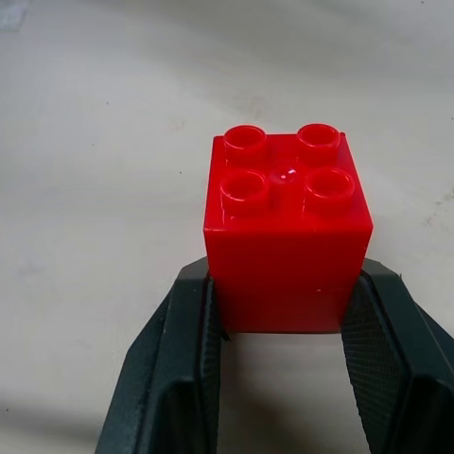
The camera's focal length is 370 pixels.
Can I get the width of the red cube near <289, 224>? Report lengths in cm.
3.1cm
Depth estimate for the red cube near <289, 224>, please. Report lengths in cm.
6.9cm
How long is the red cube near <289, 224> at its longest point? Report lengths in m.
0.047m
